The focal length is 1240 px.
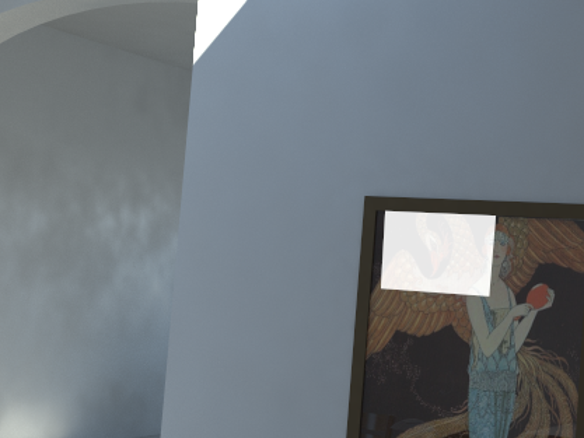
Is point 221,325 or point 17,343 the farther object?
point 17,343

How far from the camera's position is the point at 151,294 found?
32.7 ft

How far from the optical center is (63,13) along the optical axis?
6.37m

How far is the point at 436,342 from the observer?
350cm

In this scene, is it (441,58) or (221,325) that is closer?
(441,58)

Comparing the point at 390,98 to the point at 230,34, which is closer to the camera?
the point at 390,98

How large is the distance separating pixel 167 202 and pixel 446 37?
6.68 m

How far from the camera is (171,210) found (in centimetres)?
1013

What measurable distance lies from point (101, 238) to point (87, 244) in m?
0.16

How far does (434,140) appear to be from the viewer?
11.7 feet

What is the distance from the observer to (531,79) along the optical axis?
3.42m

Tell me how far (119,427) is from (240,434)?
6062 mm

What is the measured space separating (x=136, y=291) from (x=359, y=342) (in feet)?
20.8

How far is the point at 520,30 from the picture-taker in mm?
3445

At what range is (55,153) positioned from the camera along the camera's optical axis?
8.98 m

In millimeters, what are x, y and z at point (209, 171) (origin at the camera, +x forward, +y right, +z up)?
(3969, -258, 151)

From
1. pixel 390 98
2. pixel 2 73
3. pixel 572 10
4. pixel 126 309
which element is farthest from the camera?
pixel 126 309

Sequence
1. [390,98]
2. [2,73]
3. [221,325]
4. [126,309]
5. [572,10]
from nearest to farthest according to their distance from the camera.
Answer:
[572,10], [390,98], [221,325], [2,73], [126,309]

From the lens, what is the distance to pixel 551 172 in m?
3.36

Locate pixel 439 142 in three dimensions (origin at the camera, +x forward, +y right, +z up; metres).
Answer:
(3.55, 0.42, 0.22)

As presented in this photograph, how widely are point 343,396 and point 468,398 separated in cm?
40

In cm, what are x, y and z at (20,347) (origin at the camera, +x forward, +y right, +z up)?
(878, -185, -88)

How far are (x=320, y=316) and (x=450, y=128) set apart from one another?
687 millimetres
